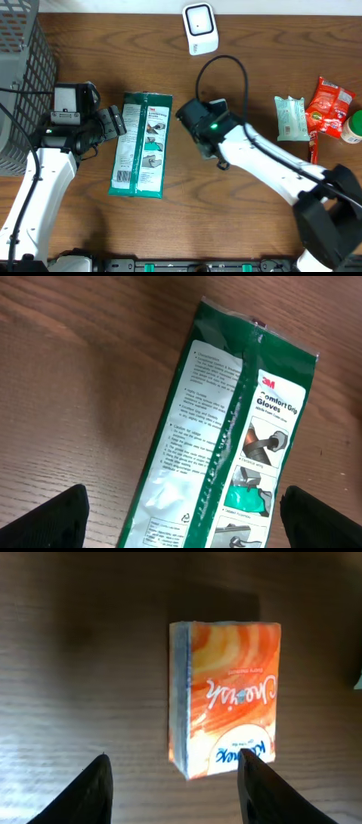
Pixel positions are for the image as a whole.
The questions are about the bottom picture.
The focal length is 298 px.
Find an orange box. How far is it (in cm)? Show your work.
Position in the image: (226, 698)
Opposite edges: (222, 771), (225, 622)
Size in pixels = sqrt((225 - 222)**2 + (771 - 622)**2) = 149 px
True size ~ 7.1 cm
Depth = focal length * true size / size in pixels = 298 * 7.1 / 149 = 14.2 cm
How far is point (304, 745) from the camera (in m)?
0.197
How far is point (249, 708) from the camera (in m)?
0.143
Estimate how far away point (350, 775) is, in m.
0.215
